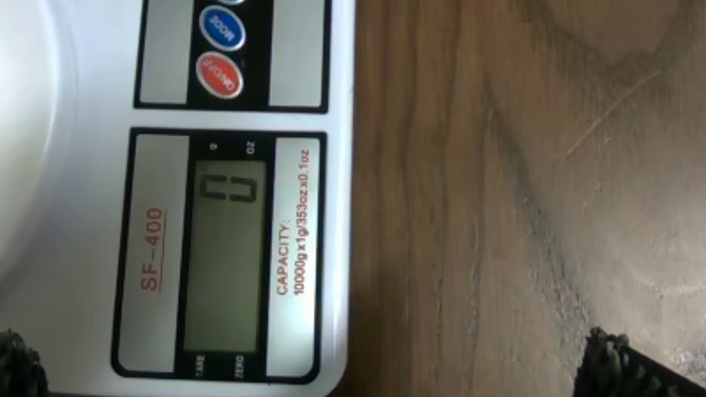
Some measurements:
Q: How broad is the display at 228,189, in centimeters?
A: It's about 2.0 centimeters across.
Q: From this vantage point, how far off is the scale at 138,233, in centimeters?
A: 15.9 centimeters.
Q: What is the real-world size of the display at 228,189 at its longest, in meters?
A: Maybe 0.051 meters.
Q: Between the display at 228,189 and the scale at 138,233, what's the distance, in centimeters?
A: About 2.8 centimeters.
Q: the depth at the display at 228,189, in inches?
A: Close to 6.3 inches.
